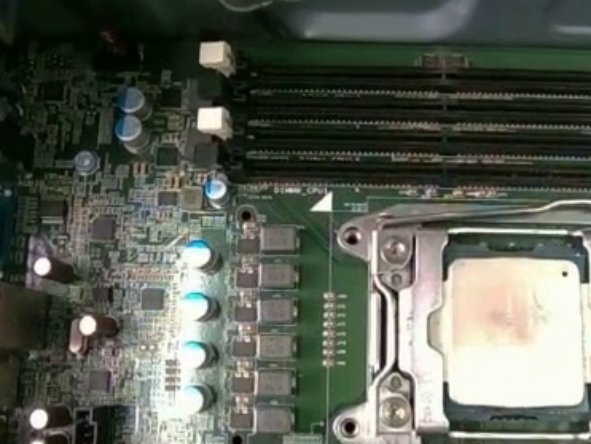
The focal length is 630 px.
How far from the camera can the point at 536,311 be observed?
0.565 ft

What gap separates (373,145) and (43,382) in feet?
0.39

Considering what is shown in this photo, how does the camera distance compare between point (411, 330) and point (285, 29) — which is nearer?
point (411, 330)

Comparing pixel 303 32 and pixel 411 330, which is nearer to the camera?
pixel 411 330

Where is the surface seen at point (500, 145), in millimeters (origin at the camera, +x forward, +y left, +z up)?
(189, -63, 23)

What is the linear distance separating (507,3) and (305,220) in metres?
0.09

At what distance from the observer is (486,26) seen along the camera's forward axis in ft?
0.63

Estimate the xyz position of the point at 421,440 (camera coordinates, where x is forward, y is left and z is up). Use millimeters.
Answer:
(173, -36, -62)

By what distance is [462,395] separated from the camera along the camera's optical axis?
170 mm

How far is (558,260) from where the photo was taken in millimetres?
175

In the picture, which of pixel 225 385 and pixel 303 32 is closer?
pixel 225 385

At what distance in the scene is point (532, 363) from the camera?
0.17 metres

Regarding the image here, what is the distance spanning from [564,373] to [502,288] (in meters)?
0.03

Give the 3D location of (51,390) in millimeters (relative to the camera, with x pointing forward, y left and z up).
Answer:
(186, 71, -49)

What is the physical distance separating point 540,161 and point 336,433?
0.10 metres

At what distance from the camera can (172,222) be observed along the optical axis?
0.19 meters

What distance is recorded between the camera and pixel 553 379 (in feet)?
0.55

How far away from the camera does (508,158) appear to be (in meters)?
0.19

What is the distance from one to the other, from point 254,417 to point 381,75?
0.11 meters

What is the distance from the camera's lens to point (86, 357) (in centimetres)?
18.8
